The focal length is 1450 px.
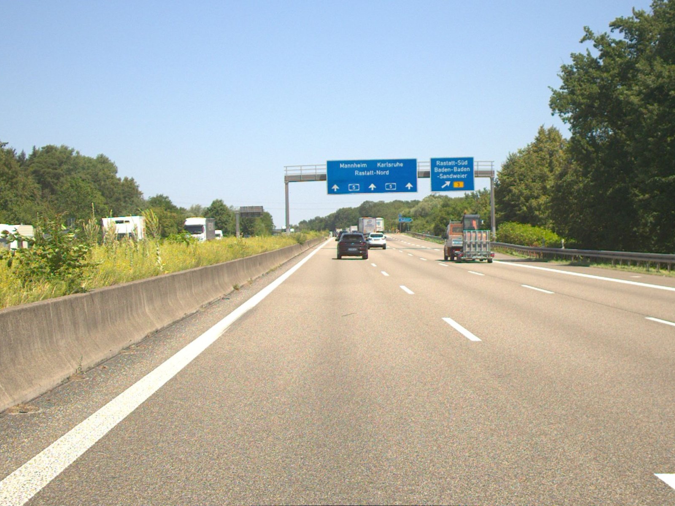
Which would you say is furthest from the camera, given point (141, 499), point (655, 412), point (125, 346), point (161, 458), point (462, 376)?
point (125, 346)

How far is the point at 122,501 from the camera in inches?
330

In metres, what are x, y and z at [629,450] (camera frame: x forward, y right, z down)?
(10.42, 2.11, 1.41)

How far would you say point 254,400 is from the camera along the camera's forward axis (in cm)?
1343

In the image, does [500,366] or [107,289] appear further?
[107,289]

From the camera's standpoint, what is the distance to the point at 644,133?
74.7m

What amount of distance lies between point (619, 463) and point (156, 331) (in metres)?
12.4

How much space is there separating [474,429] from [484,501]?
3.17 meters

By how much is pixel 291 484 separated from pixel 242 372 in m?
7.28

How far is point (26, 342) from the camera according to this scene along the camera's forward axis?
1350cm

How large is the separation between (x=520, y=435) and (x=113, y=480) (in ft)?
11.6

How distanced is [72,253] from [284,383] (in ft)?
12.5

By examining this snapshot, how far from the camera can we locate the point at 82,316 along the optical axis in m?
16.4

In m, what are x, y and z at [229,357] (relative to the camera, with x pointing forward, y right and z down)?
(18.22, -1.36, 1.31)

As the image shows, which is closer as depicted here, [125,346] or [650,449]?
[650,449]

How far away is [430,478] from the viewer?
30.0 ft

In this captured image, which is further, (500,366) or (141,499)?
(500,366)

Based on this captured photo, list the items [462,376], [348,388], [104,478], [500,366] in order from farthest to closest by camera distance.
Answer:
1. [500,366]
2. [462,376]
3. [348,388]
4. [104,478]

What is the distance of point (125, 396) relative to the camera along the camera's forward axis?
13798 mm

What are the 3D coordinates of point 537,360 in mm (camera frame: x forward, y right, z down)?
(17839, 2472, 1318)

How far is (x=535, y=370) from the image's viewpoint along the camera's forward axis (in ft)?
54.2

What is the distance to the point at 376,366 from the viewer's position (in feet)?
56.1

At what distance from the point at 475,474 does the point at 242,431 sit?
8.77ft
